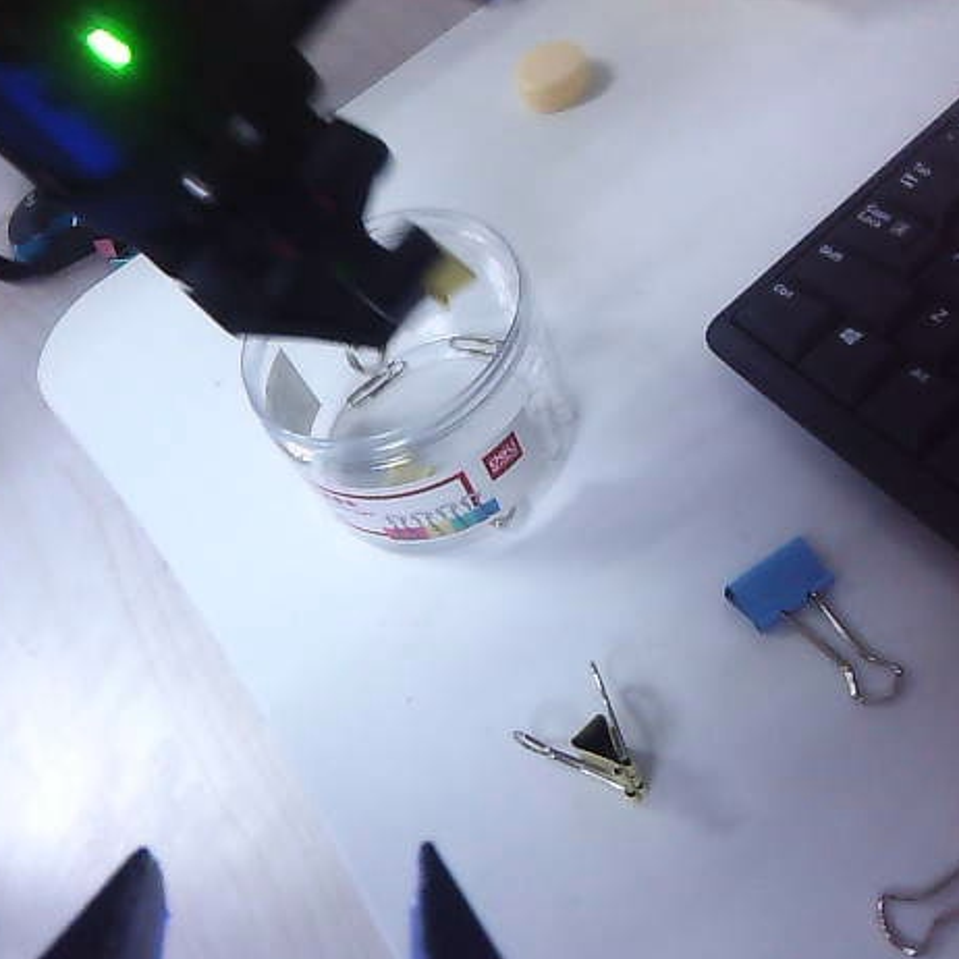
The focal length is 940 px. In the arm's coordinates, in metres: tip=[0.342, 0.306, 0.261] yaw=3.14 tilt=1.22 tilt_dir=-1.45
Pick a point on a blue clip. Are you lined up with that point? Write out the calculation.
Blue clip: at (791, 582)
Where the gripper would land if lowered straight down: below the image
Offset right in the image ≈ 0.073 m
Offset up in the image ≈ 0.115 m
Image right, in the arm's axes = (cos(yaw), sin(yaw)) = (cos(3.14), sin(3.14)) = (-1.000, 0.002)
Image up, in the arm's axes = (-sin(yaw), cos(yaw)) = (-0.002, -1.000)
Move = offset right × image right + offset up × image up = 0.073 × (-1.000, 0.002) + 0.115 × (-0.002, -1.000) = (-0.073, -0.115) m
Target = tip + move = (0.342, 0.306) + (-0.073, -0.115) = (0.269, 0.191) m
Length of the move = √((-0.073)² + (-0.115)²) = 0.136 m
Lined up (within 0.02 m)? 0.136 ≥ 0.02, so no
